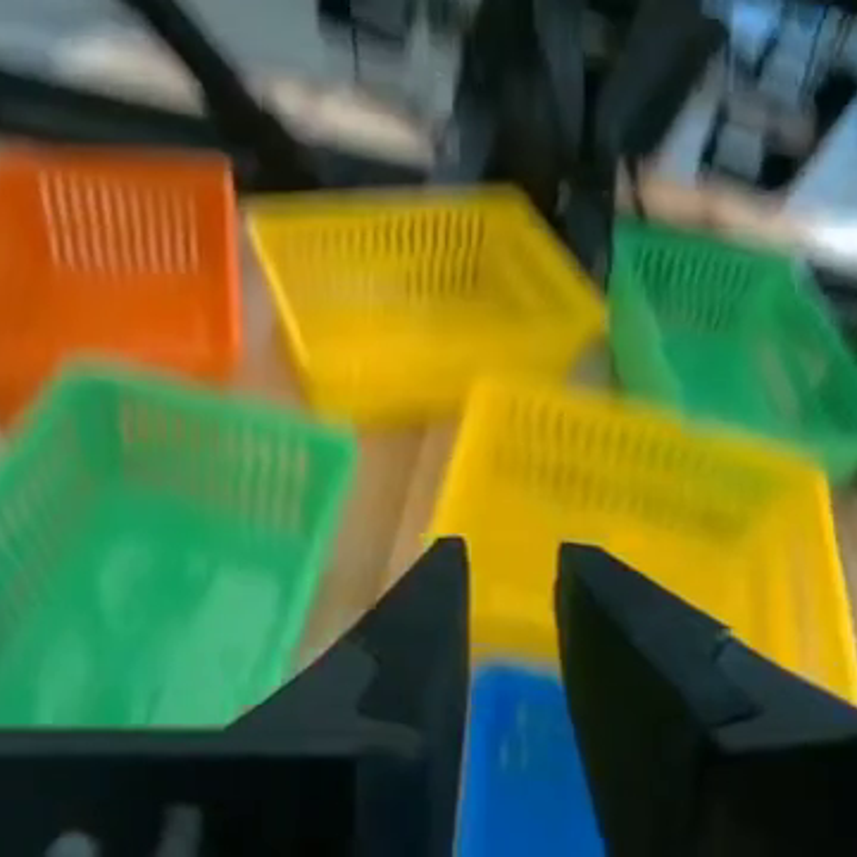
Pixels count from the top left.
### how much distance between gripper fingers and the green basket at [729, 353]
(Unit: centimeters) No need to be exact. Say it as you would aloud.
thirty-nine centimetres

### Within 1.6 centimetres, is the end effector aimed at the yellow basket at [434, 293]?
no

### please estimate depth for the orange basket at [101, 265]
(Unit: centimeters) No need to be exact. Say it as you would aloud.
forty-one centimetres

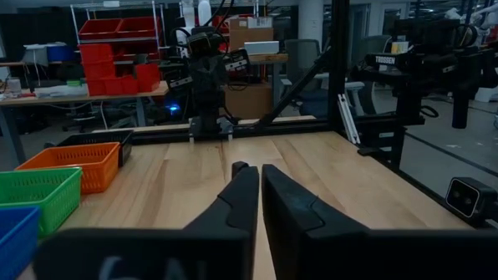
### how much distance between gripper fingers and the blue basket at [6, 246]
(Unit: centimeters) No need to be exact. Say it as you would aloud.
thirty-six centimetres

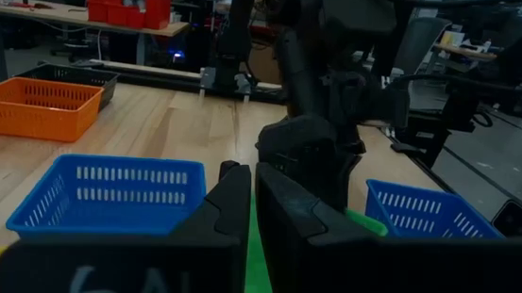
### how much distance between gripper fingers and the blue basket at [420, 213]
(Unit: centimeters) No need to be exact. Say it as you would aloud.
thirty-six centimetres

